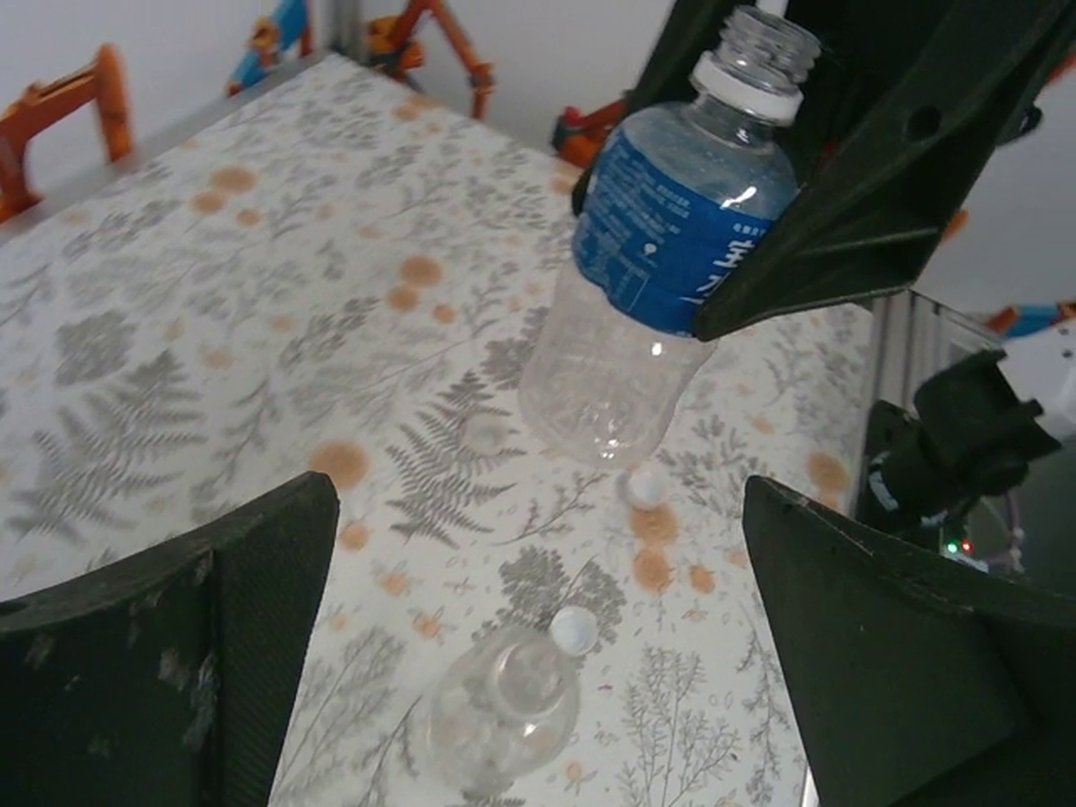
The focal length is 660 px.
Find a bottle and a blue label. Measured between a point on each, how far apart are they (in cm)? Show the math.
Bottle: pixel (693, 180), depth ≈ 18.4 cm
Blue label: pixel (659, 244), depth ≈ 19.3 cm
Gap across the image ≈ 1.8 cm
Depth gap = 19.3 - 18.4 = 0.9 cm
Total distance = √(gap across the image² + depth gap²) = √(1.8² + 0.9²) = 2.0 cm
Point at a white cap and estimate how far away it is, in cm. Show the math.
Location: (574, 631)
Opposite edges: (557, 612), (593, 648)
Size in the image = √((593 - 557)² + (648 - 612)²) = 51 px
True size ≈ 3.3 cm
Depth = focal length · true size / size in the image = 660 · 3.3 / 51 = 42.7 cm
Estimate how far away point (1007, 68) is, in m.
0.155
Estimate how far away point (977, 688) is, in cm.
6.7
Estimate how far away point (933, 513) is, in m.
0.532
